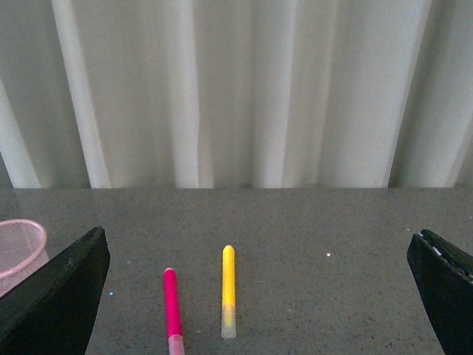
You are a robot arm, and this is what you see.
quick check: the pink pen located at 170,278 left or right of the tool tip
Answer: Left
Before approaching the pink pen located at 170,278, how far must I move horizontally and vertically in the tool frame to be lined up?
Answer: 0.073 m to the left, 0.283 m down
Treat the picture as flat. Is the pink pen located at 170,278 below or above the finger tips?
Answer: Below
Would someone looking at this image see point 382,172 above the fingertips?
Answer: Yes
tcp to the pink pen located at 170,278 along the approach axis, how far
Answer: 0.239 m
